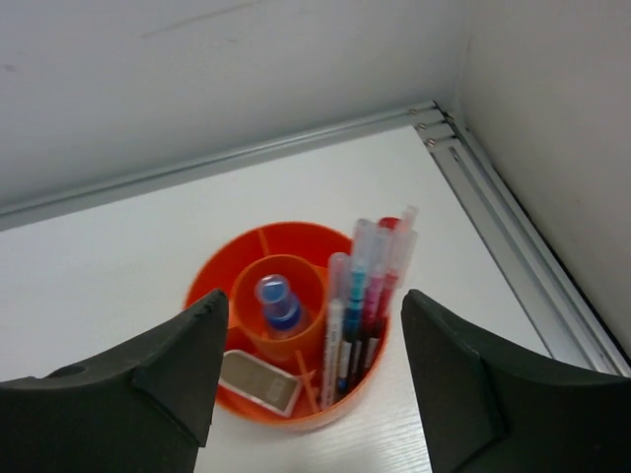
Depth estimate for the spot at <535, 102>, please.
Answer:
The depth is 41.0 cm.
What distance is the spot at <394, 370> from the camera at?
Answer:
That's 33.6 cm.
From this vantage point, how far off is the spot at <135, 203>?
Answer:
It's 45.5 cm away.
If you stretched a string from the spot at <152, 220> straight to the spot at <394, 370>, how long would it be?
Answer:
The distance is about 30.8 cm.
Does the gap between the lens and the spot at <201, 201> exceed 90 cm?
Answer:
no
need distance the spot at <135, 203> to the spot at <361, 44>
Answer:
It's about 32.6 cm.
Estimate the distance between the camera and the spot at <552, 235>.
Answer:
Close to 43.7 cm.
